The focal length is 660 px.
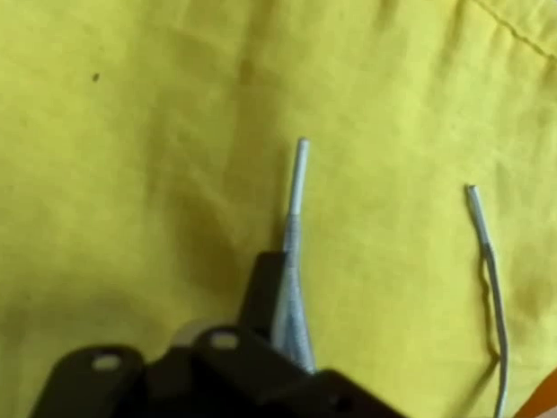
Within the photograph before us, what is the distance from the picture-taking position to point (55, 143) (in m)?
0.172

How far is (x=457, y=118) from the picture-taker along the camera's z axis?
20.7 centimetres

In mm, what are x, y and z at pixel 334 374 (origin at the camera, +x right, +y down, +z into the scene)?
(9, 25, 98)

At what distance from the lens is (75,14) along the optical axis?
17.4 cm

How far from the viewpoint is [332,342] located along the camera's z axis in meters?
0.195

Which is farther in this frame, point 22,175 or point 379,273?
point 379,273

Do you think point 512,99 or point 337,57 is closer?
point 337,57

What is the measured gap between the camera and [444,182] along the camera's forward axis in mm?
206

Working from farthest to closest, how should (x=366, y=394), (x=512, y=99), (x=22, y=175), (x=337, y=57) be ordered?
1. (x=512, y=99)
2. (x=337, y=57)
3. (x=22, y=175)
4. (x=366, y=394)

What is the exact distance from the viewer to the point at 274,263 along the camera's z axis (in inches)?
5.79

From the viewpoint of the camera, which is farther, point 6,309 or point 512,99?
point 512,99

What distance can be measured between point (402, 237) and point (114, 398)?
121 mm

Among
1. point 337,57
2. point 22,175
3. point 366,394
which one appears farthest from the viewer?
point 337,57

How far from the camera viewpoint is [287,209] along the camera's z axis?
19.1 cm

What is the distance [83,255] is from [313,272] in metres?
0.063

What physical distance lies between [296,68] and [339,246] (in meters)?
0.054

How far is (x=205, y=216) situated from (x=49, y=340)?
0.165ft

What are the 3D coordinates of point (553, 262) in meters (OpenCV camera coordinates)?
(0.094, 0.018, 0.217)

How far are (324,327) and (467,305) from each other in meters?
0.050

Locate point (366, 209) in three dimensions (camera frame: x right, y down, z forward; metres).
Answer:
(0.027, 0.000, 0.198)

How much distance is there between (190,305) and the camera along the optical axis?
185 millimetres

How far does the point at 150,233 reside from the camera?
181 millimetres

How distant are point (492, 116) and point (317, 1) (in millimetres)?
69
